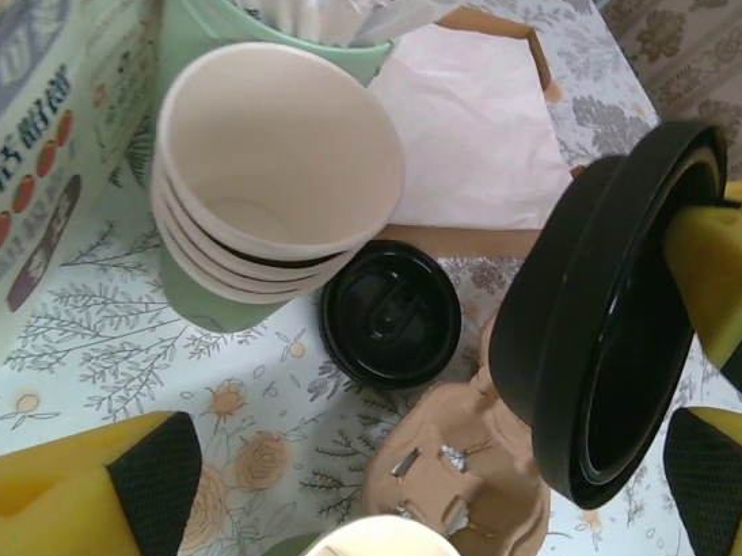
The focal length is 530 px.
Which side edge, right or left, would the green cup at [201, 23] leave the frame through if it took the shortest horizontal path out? left
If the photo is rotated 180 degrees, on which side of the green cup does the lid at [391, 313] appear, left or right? left
